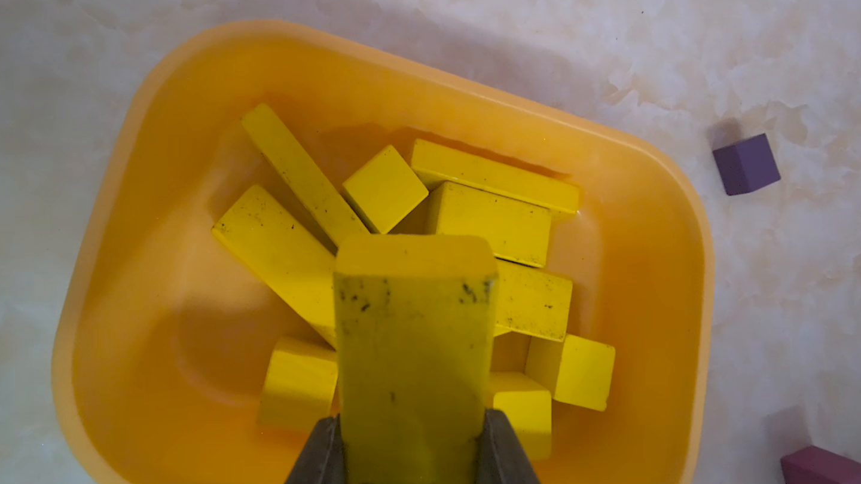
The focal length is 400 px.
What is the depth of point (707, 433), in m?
0.246
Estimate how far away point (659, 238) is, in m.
0.203
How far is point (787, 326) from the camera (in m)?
0.269
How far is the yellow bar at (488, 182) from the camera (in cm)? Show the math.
Real size ≈ 9.0 cm
Opposite edges: (411, 160), (577, 208)
Apparent size = √((577 - 411)² + (208 - 160)²) = 173 px
Distance = focal length · real size / apparent size = 400 · 9.0 / 173 = 20.8 cm
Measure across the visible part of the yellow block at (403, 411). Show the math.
Real size ≈ 2.7 cm
Opposite edges: (341, 411), (483, 411)
Apparent size = 483 - 341 = 142 px
